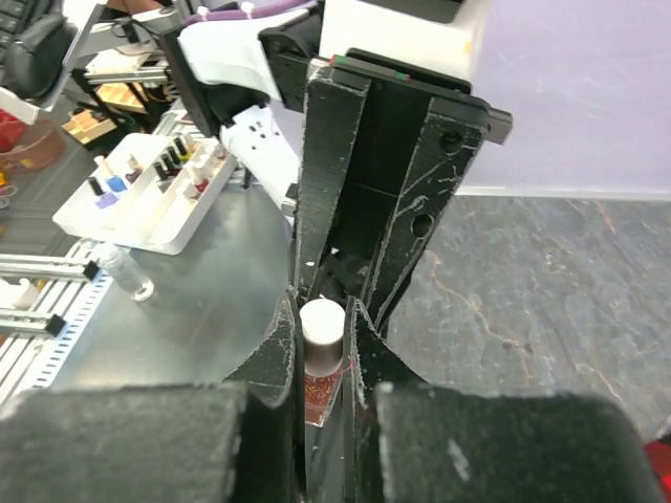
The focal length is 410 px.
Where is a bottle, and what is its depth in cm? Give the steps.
Position in the image: (115, 261)
Edge pixels: (99, 245), (148, 297)
Apparent size = √((148 − 99)² + (297 − 245)²) = 71 px
Physical size ≈ 11.4 cm
Distance = focal length × physical size ÷ apparent size = 410 × 11.4 ÷ 71 = 65.8 cm
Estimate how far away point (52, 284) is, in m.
0.71
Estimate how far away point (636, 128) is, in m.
0.63
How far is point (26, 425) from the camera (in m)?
0.03
